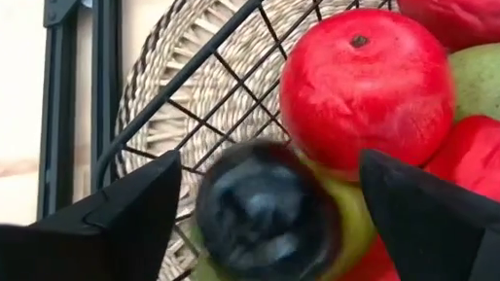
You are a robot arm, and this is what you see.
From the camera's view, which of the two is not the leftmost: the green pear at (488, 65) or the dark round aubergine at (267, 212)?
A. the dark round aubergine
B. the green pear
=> B. the green pear
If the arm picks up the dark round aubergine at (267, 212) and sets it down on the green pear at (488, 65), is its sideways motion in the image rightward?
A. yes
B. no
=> A. yes
